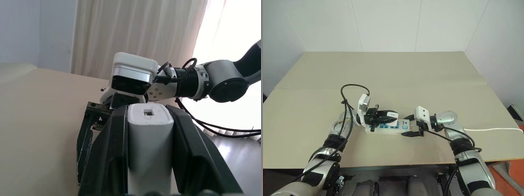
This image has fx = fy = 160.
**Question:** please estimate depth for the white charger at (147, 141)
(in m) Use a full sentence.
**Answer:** The range from the camera to the white charger at (147, 141) is 0.072m.

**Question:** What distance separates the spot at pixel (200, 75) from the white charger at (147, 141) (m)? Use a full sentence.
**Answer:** The distance from the spot at pixel (200, 75) to the white charger at (147, 141) is 0.254m.

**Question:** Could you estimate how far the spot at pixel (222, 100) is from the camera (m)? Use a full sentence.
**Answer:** Looking through the camera, the spot at pixel (222, 100) is about 0.310m away.

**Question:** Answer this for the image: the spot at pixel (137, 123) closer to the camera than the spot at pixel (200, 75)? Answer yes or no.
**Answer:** Yes.

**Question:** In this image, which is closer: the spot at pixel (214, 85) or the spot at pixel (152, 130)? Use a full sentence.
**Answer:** Of the spot at pixel (214, 85) and the spot at pixel (152, 130), nearest the camera position is the spot at pixel (152, 130).

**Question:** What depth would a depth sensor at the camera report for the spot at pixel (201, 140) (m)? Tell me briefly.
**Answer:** The depth at the spot at pixel (201, 140) is 0.063m.

